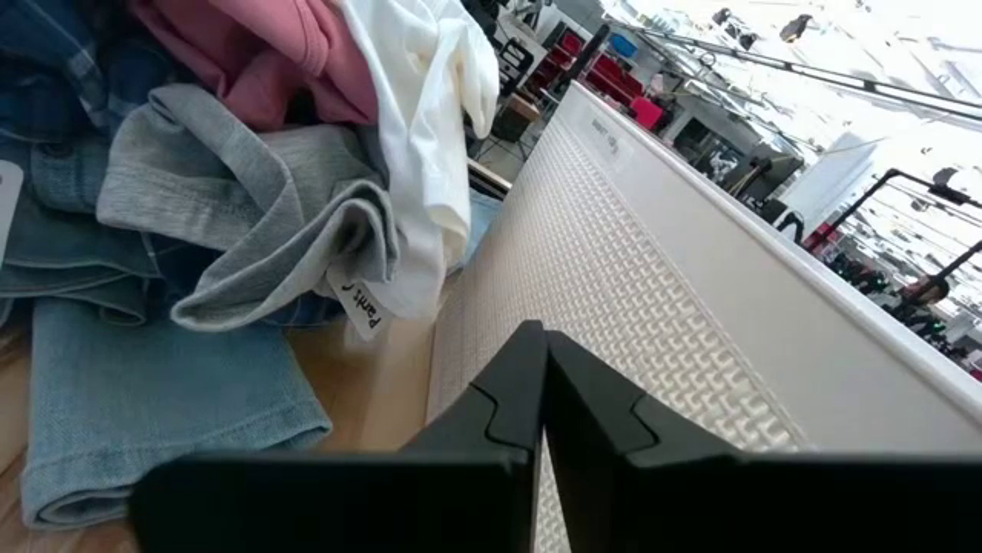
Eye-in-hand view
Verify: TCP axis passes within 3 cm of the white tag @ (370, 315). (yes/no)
No.
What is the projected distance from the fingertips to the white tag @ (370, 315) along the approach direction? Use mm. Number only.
111
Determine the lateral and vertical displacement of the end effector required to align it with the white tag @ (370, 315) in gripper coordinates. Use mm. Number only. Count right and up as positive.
(-64, -40)
